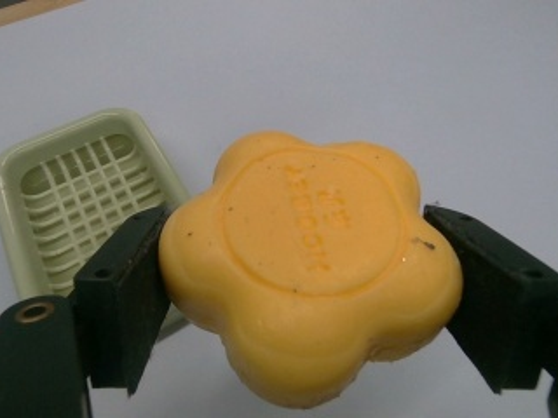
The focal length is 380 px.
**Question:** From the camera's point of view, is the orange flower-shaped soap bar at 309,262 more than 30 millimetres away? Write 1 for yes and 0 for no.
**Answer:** 1

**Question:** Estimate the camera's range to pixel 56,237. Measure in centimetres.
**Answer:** About 18.6 centimetres

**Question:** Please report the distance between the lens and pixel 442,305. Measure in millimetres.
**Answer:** About 71 millimetres

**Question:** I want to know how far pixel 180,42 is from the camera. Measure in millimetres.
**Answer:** About 294 millimetres

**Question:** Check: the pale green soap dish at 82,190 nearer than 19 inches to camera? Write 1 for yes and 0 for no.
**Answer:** 1

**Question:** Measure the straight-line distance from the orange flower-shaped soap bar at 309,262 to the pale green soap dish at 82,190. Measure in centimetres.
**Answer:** About 17.5 centimetres

